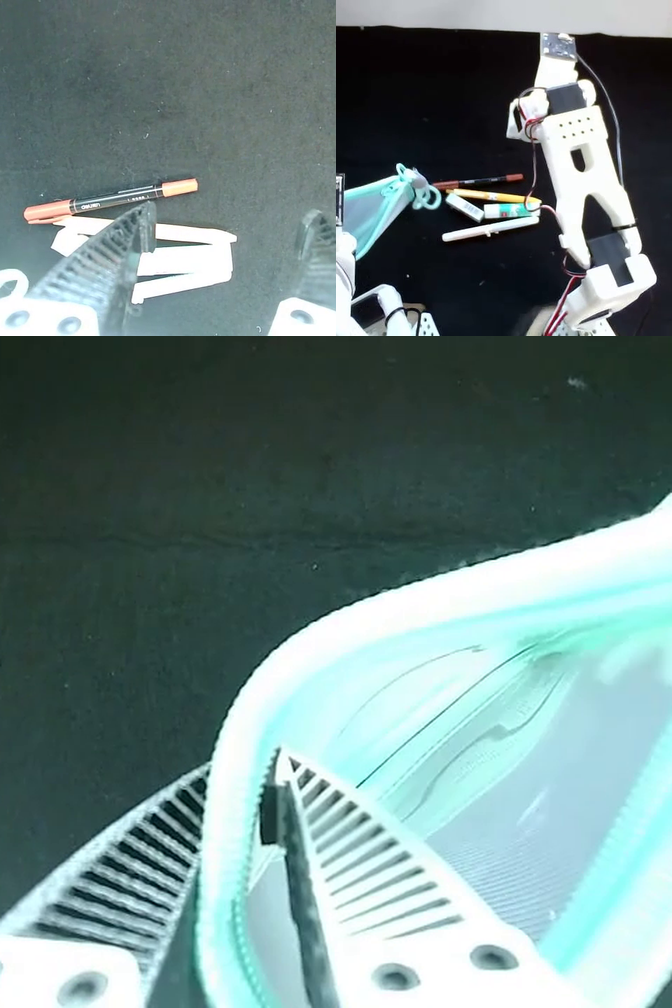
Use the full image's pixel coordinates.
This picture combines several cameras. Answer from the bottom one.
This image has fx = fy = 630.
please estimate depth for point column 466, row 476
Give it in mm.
274
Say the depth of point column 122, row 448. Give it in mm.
326
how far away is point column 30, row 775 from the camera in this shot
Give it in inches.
12.3
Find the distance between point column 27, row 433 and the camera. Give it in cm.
34.6
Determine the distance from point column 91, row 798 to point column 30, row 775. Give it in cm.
3.9
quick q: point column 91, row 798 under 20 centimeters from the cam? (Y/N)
N.
